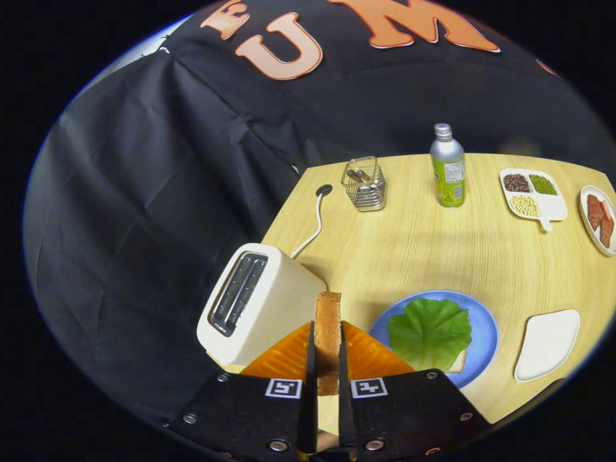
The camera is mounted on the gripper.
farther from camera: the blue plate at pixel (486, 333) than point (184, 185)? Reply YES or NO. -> NO
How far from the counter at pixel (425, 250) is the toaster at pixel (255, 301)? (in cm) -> about 30.7 centimetres
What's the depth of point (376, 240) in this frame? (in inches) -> about 16.5 inches
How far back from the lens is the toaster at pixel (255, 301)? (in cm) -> about 23.9 centimetres
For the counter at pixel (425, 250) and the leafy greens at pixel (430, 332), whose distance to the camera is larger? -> the counter
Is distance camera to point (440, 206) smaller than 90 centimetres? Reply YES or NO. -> YES
